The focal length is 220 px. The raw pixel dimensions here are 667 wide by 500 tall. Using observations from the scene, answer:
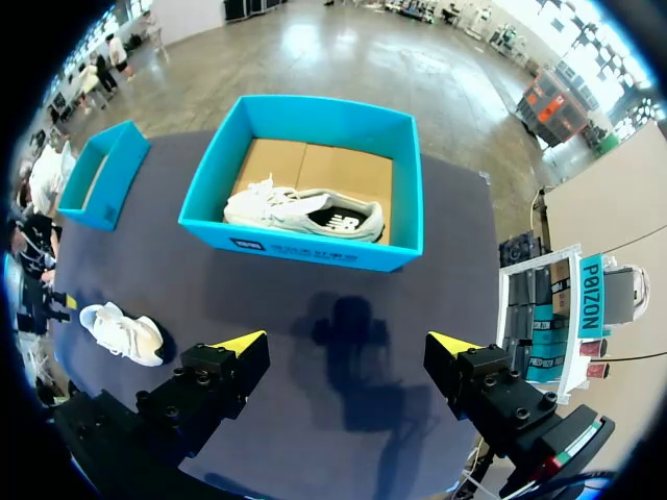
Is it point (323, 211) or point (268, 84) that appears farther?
point (268, 84)

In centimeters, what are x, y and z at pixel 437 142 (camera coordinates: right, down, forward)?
(76.8, -98.7, 160.4)

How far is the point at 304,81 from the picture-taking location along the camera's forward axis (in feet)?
5.260

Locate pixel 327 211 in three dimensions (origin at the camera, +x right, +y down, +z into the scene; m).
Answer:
(-0.037, -0.080, 0.388)

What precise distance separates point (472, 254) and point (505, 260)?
1181mm

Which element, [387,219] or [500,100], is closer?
[387,219]

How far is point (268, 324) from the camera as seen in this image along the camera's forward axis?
377 millimetres

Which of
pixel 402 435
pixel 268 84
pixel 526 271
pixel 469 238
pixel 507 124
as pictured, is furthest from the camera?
pixel 507 124

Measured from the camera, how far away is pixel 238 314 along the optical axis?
372 mm

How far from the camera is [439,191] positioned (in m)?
0.502

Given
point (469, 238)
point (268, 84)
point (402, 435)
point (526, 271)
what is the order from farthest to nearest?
1. point (268, 84)
2. point (526, 271)
3. point (469, 238)
4. point (402, 435)

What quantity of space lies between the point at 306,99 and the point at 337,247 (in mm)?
311

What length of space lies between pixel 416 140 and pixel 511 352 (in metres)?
1.386

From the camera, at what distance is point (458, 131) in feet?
5.608

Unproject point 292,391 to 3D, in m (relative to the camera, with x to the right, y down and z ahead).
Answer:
(-0.107, 0.257, 0.352)

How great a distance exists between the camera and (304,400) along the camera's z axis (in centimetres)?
35.0

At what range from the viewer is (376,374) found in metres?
0.381

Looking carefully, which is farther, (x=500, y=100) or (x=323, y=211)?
(x=500, y=100)

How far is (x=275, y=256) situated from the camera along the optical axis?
40.2 cm

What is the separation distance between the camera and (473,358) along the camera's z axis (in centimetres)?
8.1

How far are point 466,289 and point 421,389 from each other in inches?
9.67

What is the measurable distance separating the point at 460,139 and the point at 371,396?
85.51 inches

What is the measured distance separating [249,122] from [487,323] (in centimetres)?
74.0
